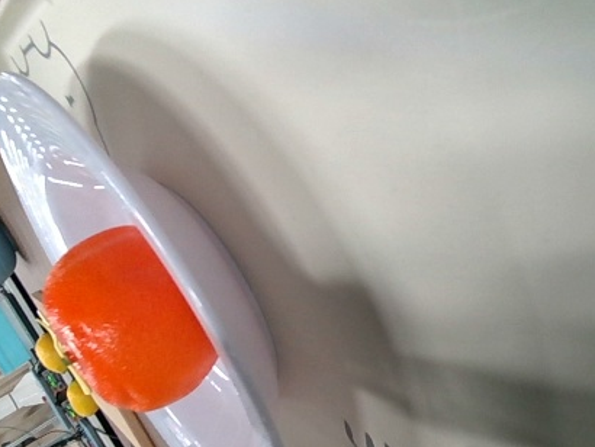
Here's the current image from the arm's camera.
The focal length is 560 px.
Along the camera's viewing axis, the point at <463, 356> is 13 cm out.
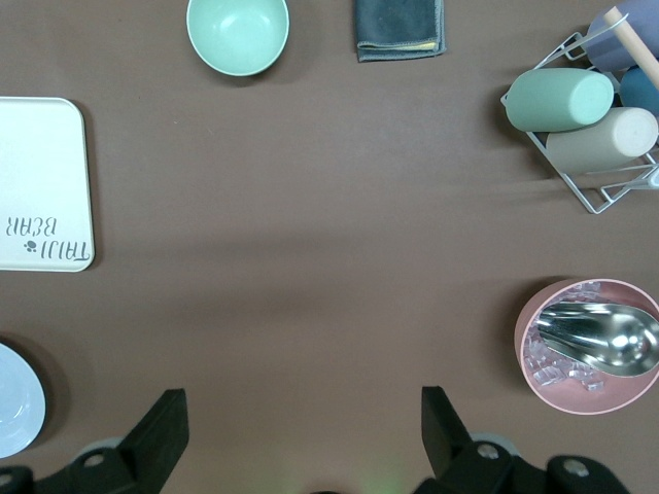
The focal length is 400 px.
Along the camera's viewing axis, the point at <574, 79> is 43 cm out.
